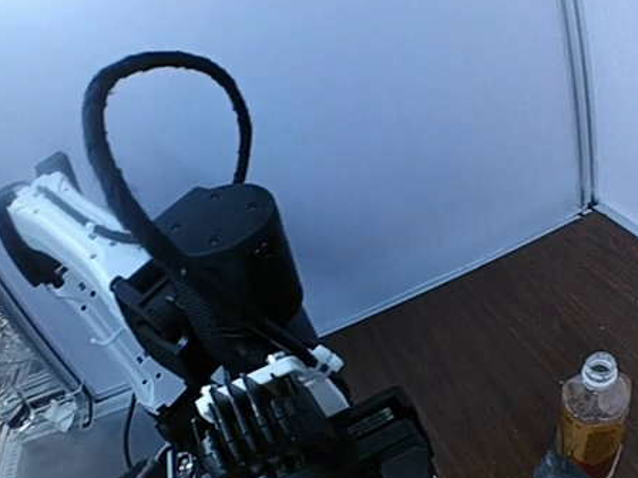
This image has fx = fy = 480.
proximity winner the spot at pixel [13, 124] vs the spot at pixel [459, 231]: the spot at pixel [13, 124]
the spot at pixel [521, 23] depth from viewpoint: 26 inches
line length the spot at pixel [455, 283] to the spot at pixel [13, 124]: 28 inches
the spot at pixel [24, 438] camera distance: 30 inches
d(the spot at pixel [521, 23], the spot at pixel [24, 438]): 45 inches
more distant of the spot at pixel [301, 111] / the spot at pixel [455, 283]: the spot at pixel [455, 283]
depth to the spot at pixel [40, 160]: 23 inches
